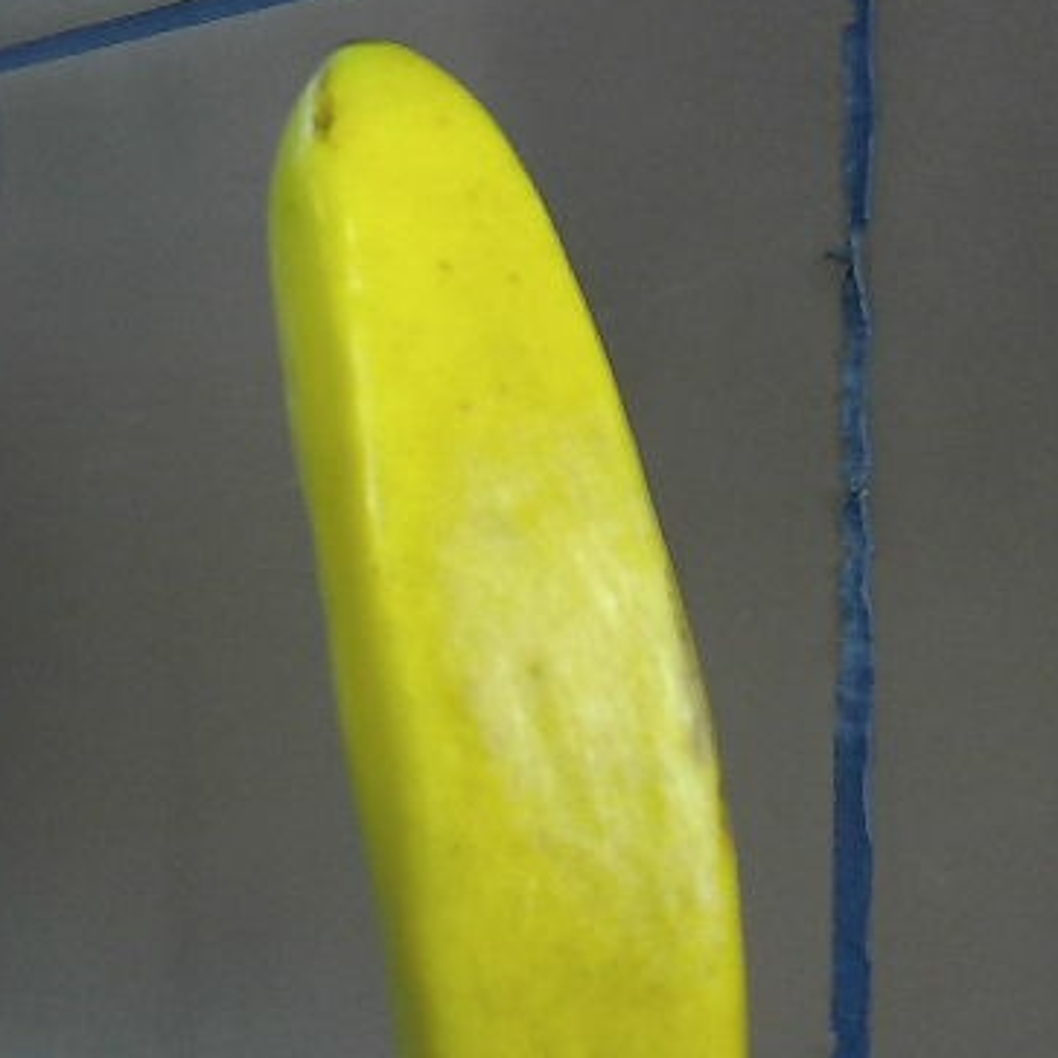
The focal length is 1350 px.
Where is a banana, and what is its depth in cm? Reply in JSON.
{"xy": [526, 715], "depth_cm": 11.0}
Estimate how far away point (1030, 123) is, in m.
0.33
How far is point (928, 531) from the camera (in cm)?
33.7
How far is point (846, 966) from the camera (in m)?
0.34
